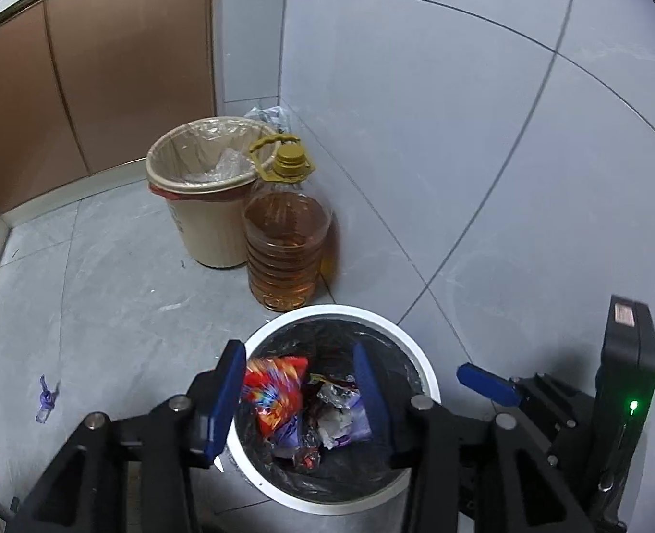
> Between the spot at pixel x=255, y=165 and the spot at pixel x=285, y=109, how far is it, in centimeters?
30.8 cm.
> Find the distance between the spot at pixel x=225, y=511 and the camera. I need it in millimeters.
368 mm.
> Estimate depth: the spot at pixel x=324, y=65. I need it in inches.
16.4 in.
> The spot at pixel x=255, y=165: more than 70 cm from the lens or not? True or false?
False.
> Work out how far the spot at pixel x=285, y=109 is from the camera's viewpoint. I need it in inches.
24.9 in.
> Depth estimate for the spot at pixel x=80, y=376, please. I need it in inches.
17.5 in.
